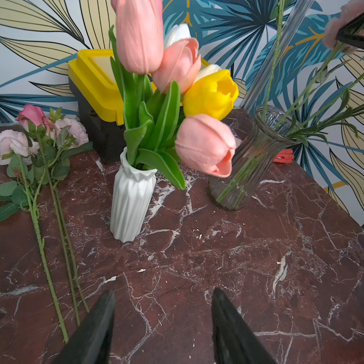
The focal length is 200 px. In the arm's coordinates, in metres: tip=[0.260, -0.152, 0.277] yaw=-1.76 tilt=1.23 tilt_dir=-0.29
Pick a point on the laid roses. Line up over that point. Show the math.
Laid roses: pixel (35, 135)
Spot straight below the gripper: (109, 352)
Gap right in the image ≈ -0.209 m
Gap up in the image ≈ 0.319 m
Image right, in the arm's axes = (cos(yaw), sin(yaw)) = (cos(-1.76), sin(-1.76)) = (-0.188, -0.982)
Image up, in the arm's axes = (-sin(yaw), cos(yaw)) = (0.982, -0.188)
Move = gap right × image right + gap up × image up = -0.209 × (-0.188, -0.982) + 0.319 × (0.982, -0.188) = (0.353, 0.145) m
Target = tip + move = (0.260, -0.152) + (0.353, 0.145) = (0.613, -0.007) m
Length of the move = √(0.353² + 0.145²) = 0.382 m
Lined up before the move (within 0.02 m)? 0.382 ≥ 0.02, so no
